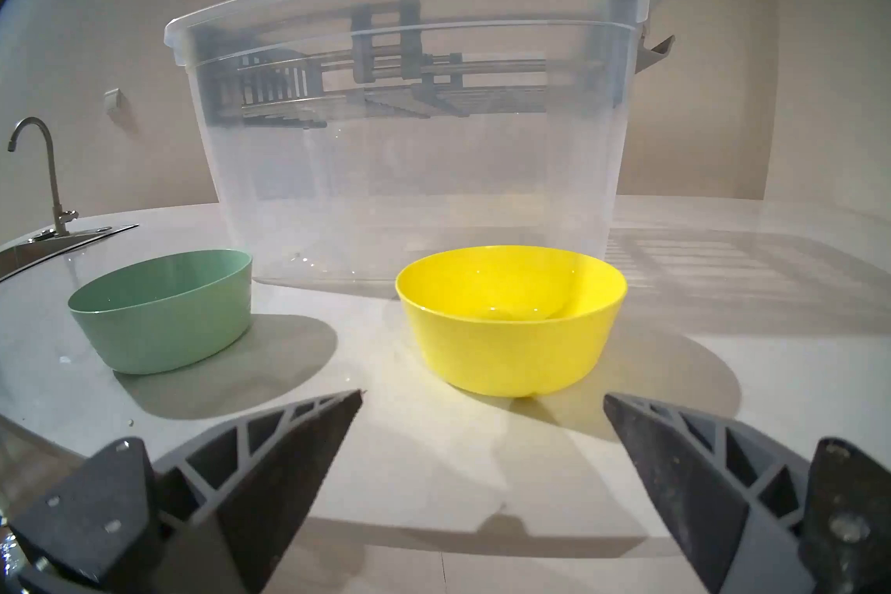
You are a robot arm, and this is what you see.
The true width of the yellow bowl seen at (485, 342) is 9.2 cm.
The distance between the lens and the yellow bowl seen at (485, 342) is 15.3 cm.
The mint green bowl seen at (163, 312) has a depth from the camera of 17.5 cm.
